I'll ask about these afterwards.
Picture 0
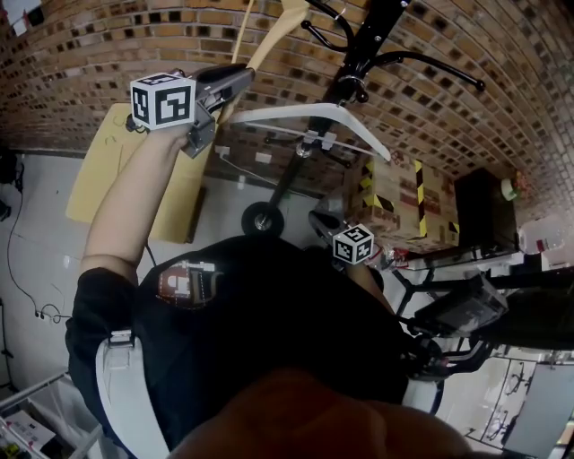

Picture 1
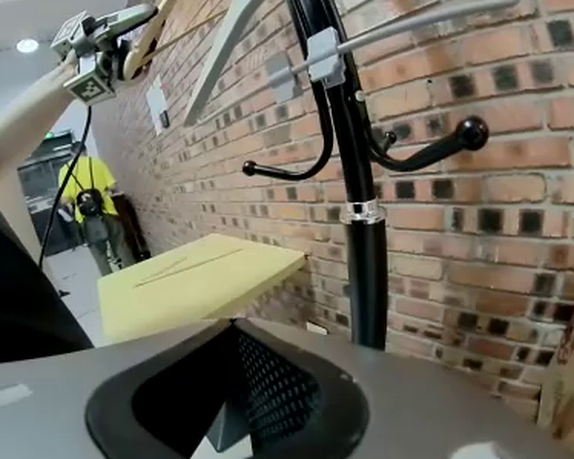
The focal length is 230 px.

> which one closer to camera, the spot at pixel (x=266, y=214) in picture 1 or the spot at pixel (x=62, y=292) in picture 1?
The spot at pixel (x=266, y=214) in picture 1.
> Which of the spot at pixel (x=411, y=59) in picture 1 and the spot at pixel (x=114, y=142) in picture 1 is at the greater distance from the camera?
The spot at pixel (x=114, y=142) in picture 1.
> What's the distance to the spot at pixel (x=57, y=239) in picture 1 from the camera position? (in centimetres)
364.2 centimetres.
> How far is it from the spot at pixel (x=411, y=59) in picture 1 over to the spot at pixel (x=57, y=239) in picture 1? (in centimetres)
630.6 centimetres.
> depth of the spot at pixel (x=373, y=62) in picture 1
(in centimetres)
40.9 centimetres.
